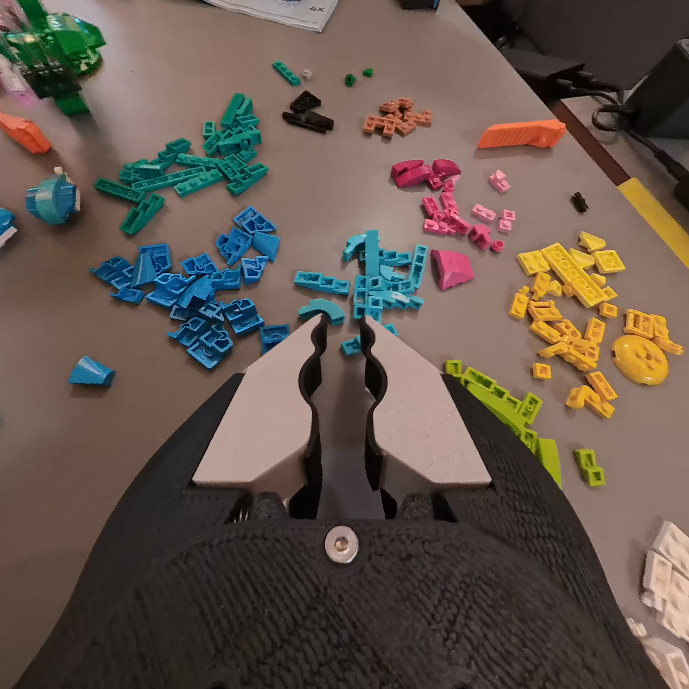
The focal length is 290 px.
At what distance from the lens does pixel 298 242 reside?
0.620ft

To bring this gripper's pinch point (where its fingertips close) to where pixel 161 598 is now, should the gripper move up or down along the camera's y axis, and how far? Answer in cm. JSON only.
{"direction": "down", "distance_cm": 5.2}

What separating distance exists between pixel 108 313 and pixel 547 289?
0.264 metres

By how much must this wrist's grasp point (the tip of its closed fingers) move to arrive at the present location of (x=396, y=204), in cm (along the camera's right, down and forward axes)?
(3.8, -8.8, 5.5)

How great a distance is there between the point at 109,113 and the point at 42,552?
0.927ft

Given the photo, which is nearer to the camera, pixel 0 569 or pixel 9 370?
pixel 0 569

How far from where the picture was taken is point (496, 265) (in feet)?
0.640

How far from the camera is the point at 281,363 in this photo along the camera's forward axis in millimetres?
101

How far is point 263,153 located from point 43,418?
0.693 ft

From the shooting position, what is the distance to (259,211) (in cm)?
19.6

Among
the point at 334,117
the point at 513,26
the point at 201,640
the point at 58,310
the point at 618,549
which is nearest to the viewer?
the point at 201,640

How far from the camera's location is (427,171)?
0.209 m

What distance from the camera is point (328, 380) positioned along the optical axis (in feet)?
0.514

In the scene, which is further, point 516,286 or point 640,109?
point 640,109

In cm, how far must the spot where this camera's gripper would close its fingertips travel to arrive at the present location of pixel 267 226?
8.8

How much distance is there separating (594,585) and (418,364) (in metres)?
0.063

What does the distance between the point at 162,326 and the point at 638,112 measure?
1.386 feet

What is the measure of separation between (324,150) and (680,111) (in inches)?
11.60

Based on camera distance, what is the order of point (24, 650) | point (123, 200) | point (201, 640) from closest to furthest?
1. point (201, 640)
2. point (24, 650)
3. point (123, 200)

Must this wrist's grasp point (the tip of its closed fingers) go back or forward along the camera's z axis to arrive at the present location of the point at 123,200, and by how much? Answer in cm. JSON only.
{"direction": "forward", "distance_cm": 3.6}

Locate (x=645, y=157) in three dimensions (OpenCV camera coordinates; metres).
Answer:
(0.262, -0.163, 0.252)

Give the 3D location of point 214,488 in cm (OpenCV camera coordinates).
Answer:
(-2.9, 3.2, 6.4)

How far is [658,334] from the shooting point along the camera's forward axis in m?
0.180

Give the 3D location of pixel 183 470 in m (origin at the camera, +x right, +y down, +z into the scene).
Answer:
(-0.037, 0.029, 0.067)

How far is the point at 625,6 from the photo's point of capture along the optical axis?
285 millimetres

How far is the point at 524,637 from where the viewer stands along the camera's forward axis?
41mm

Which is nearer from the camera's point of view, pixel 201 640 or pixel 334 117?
pixel 201 640
